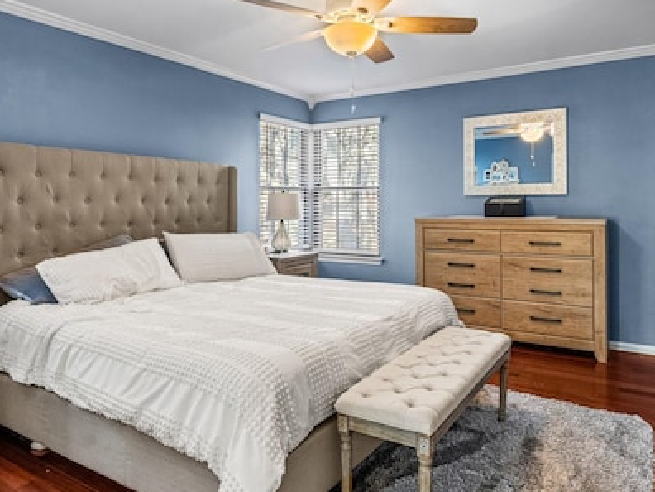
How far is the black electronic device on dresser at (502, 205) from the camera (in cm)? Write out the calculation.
Edges: (483, 207), (526, 207)
Real span ~ 38.8 cm
Apparent span = 526 - 483 = 43 px
Focal length ~ 510 px
Depth = focal length * real span / apparent span = 510 * 38.8 / 43 = 460.2 cm
